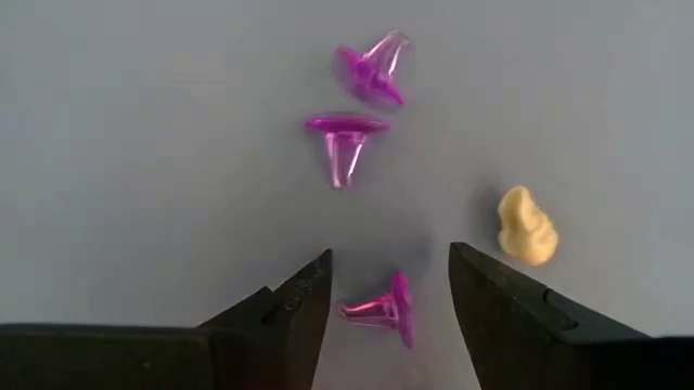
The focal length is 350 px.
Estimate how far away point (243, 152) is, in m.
0.098
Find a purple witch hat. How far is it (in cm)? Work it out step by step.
Pixel: (364, 68)
Edge pixels: (336, 64), (393, 69)
Apparent size = sqrt((393 - 336)^2 + (69 - 64)^2) = 57 px
True size: about 1.7 cm
Depth = focal length * true size / apparent size = 350 * 1.7 / 57 = 10.4 cm
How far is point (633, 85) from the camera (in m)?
0.120
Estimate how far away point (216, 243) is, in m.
0.099
